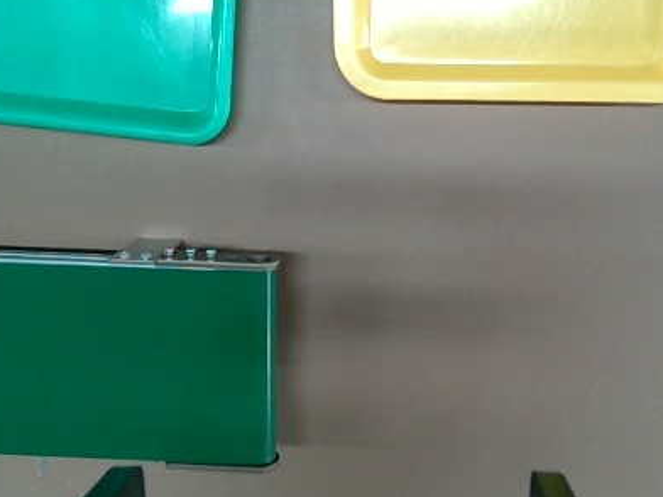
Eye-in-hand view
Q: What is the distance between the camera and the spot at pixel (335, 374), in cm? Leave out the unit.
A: 53.7
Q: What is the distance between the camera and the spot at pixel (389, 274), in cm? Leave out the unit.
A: 51.2
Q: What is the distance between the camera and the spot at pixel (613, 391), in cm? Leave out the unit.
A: 51.9
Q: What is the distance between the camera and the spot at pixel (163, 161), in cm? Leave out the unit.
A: 50.8
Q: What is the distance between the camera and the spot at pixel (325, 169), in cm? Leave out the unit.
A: 49.7
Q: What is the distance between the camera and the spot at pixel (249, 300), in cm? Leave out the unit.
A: 45.8
